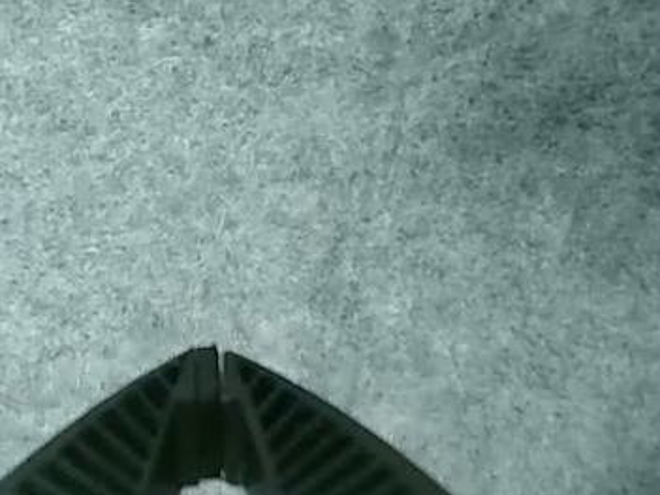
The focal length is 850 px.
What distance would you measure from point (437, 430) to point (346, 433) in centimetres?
12.1

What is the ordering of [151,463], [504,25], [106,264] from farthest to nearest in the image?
1. [106,264]
2. [504,25]
3. [151,463]

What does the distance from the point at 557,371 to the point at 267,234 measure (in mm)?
81

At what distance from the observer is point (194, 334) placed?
0.752 feet

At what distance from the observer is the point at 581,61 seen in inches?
8.12

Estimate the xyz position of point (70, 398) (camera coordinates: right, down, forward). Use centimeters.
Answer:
(-7.3, 4.3, 23.7)

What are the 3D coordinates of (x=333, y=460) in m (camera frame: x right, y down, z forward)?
(0.000, 0.026, 0.103)

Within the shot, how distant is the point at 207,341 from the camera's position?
22.9 cm

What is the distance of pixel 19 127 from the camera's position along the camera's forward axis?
0.739 feet

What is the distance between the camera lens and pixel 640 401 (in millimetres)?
218

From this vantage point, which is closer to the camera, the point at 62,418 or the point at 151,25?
the point at 151,25

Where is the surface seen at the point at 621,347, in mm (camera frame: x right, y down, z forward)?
(71, 24, 216)

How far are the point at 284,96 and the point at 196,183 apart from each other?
0.033 meters

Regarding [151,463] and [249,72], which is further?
[249,72]

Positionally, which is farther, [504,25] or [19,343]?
[19,343]

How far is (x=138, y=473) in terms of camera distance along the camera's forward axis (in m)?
0.102

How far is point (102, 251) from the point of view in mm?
228

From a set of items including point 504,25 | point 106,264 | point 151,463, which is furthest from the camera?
point 106,264

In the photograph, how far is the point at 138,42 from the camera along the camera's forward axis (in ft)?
0.713

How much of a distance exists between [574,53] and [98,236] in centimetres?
13.0

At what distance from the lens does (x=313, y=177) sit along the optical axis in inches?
8.59

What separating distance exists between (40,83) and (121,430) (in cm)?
14.0

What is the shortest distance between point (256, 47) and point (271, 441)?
0.130m
